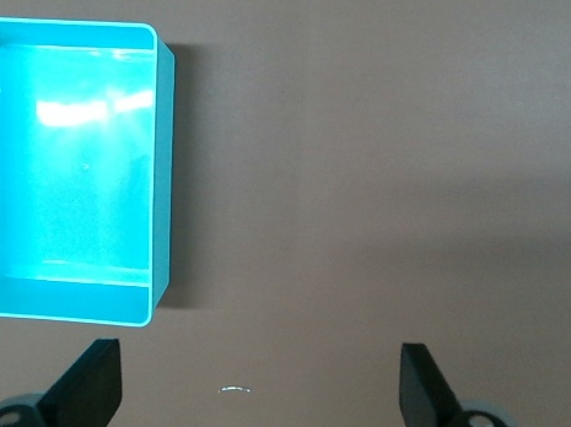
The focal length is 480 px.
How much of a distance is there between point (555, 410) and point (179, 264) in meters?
0.529

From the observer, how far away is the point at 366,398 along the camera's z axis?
638 mm

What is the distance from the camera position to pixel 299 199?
596mm

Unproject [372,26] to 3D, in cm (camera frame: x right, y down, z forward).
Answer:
(10.4, -22.4, 55.7)

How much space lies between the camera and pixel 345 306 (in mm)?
618

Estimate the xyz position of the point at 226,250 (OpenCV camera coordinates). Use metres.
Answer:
(-0.075, 0.047, 0.611)

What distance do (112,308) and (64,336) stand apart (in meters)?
0.136

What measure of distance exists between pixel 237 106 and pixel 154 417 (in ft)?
1.413

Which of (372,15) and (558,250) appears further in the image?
(558,250)

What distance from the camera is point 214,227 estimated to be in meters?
0.606

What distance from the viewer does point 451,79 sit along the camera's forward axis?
0.564m

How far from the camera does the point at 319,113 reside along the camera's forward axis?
577 millimetres

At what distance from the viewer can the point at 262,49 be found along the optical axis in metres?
0.567

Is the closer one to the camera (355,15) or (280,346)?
(355,15)

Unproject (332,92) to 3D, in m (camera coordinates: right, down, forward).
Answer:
(0.057, -0.147, 0.573)

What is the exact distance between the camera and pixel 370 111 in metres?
0.575

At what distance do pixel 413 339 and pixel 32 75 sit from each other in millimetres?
586

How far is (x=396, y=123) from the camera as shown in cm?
57.6

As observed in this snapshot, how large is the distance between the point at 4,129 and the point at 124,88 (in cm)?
16.4

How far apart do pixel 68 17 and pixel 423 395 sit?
1.994 feet

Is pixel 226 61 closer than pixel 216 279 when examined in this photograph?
Yes
